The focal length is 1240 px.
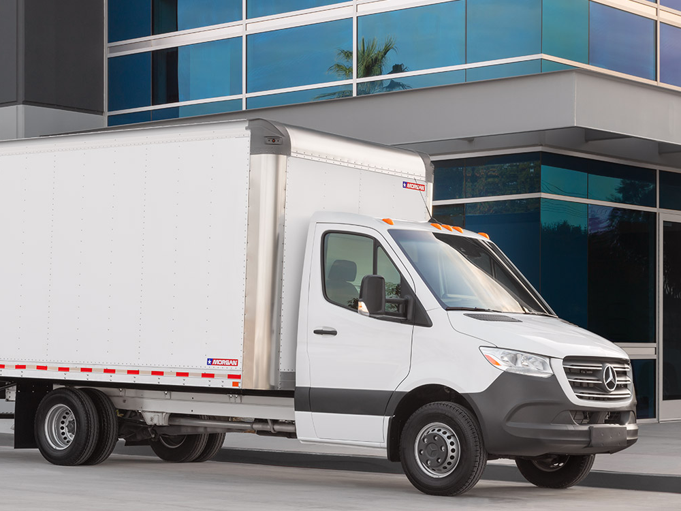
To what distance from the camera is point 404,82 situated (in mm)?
17402

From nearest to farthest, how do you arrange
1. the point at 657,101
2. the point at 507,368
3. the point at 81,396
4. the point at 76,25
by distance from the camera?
the point at 507,368 → the point at 81,396 → the point at 657,101 → the point at 76,25

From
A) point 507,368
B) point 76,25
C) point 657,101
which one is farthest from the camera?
point 76,25

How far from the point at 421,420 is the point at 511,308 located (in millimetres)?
1394

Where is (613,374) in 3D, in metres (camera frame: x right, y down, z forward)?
(2.32, 1.01, 10.69)

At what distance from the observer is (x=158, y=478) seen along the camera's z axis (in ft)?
38.7

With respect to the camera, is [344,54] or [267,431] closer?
[267,431]

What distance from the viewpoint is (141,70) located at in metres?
20.9

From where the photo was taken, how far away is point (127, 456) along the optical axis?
573 inches

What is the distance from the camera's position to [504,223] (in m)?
16.6

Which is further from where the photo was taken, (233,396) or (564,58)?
(564,58)

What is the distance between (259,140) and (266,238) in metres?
0.89

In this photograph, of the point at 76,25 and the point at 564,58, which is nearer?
the point at 564,58

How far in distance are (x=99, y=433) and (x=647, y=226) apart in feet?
30.7

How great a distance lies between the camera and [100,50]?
21292 mm

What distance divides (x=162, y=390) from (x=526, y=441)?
3.84 m

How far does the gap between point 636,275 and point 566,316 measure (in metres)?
2.01

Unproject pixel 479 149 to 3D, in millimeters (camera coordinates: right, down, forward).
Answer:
(1851, -1417, 16733)

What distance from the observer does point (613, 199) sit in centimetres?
1767

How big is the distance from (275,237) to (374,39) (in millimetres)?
7346

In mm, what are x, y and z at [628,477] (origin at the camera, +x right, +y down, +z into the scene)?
(2701, 2086, 11803)

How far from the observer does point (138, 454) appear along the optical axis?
580 inches

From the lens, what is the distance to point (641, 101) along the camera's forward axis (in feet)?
51.5
